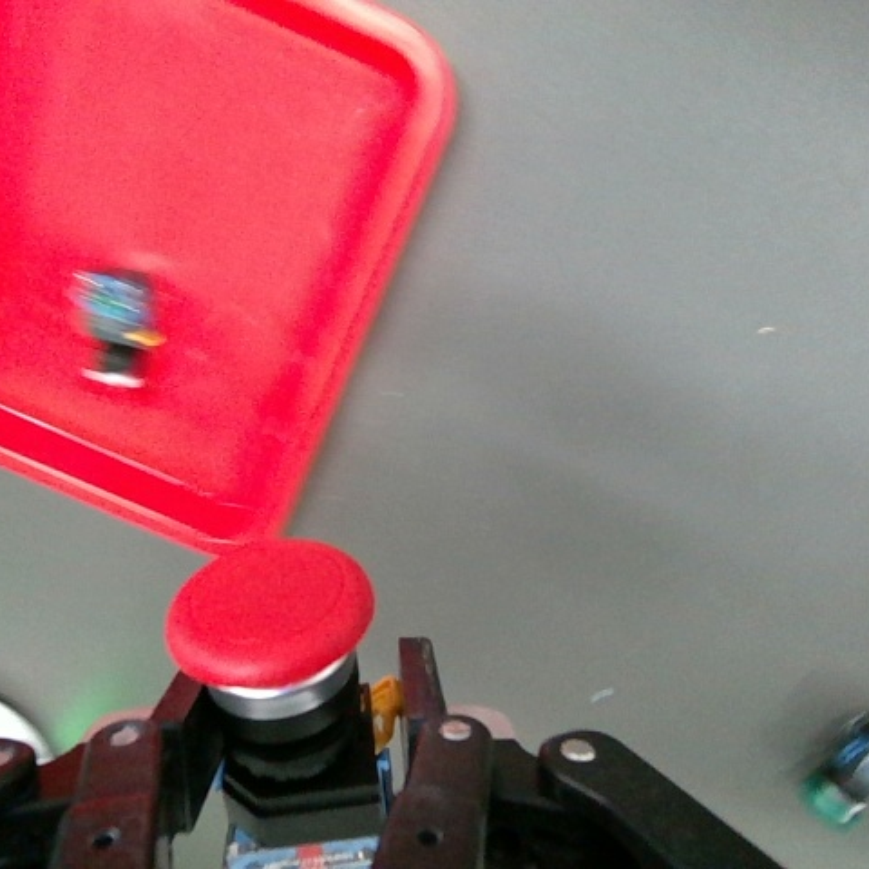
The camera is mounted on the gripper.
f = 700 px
the red-capped button located at (277, 607) grip opening (centimetres):
3.6
